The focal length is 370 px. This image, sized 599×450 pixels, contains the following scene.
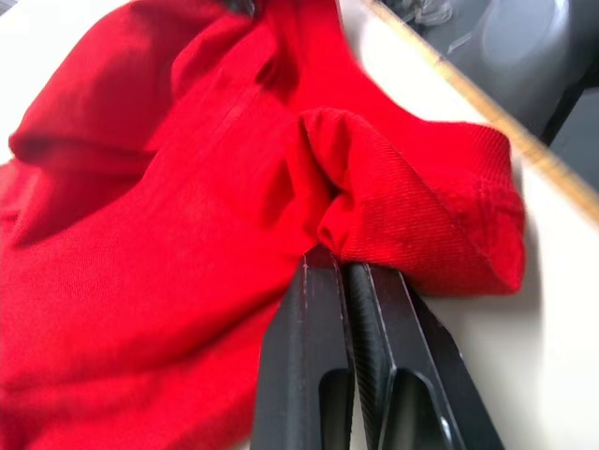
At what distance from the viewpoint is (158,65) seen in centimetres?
17.4

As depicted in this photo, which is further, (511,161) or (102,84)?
(102,84)

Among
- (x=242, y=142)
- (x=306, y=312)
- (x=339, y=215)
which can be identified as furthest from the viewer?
(x=242, y=142)

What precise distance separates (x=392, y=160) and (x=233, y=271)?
55 mm

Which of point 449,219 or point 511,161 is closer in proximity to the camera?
point 449,219

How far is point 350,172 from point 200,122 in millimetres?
96

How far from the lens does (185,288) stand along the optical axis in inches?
4.23

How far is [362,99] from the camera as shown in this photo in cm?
13.9

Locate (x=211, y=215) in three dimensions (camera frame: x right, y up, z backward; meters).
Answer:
(-0.029, 0.003, -0.121)

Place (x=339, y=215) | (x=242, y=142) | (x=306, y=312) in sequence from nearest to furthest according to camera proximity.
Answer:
(x=306, y=312) → (x=339, y=215) → (x=242, y=142)

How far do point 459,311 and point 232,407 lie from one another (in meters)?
0.06

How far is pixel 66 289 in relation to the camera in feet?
0.41

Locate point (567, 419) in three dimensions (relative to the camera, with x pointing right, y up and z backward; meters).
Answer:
(0.056, -0.041, -0.076)

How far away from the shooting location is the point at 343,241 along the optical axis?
0.08m

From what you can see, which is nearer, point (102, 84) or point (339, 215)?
point (339, 215)

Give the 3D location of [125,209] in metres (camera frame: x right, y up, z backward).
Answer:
(-0.068, 0.006, -0.143)

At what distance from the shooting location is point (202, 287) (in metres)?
0.10

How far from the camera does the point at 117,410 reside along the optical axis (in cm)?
9.9

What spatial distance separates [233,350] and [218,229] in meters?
0.04

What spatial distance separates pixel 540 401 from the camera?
79 millimetres

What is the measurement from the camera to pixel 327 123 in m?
0.10

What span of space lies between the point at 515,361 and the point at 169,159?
134 mm

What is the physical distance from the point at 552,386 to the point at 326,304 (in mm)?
57
